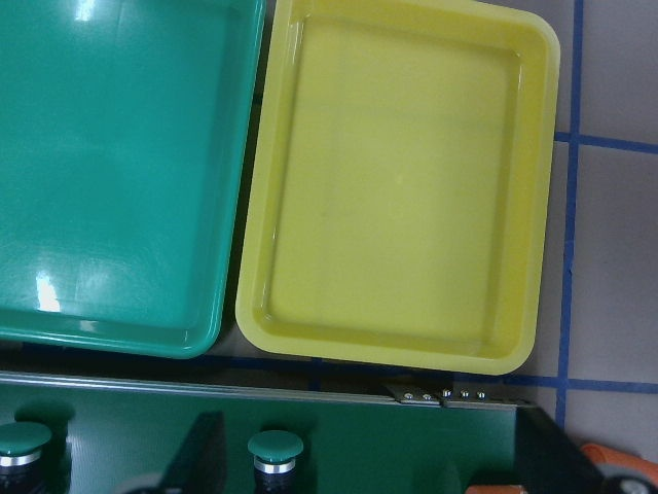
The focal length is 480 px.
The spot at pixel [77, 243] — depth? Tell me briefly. The camera is 40.8 cm from the spot at pixel [77, 243].
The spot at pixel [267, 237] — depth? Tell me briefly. The camera is 41.5 cm from the spot at pixel [267, 237].
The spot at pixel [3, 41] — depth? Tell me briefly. The camera is 40.9 cm from the spot at pixel [3, 41].
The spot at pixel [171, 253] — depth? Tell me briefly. The camera is 41.6 cm from the spot at pixel [171, 253].
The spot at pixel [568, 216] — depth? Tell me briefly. The camera is 46.3 cm from the spot at pixel [568, 216].
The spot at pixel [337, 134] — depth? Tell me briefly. The camera is 44.0 cm from the spot at pixel [337, 134].
